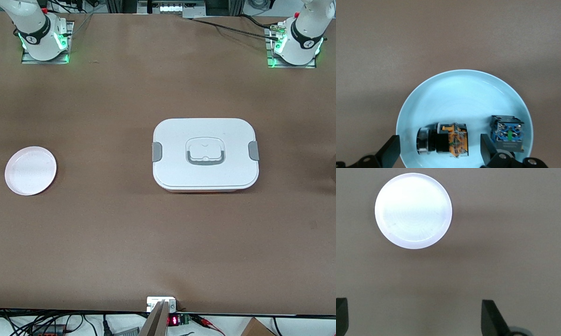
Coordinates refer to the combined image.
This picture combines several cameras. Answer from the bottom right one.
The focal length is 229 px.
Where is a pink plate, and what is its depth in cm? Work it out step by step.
Position in the image: (414, 210)
Endpoints: (386, 183), (440, 238)
Size in the image = √((440 - 386)² + (238 - 183)²) = 77 px
True size ≈ 18.4 cm
Depth = focal length × true size / size in the image = 229 × 18.4 / 77 = 54.7 cm
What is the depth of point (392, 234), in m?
0.57
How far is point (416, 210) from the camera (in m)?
0.55
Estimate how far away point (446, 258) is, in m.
0.58
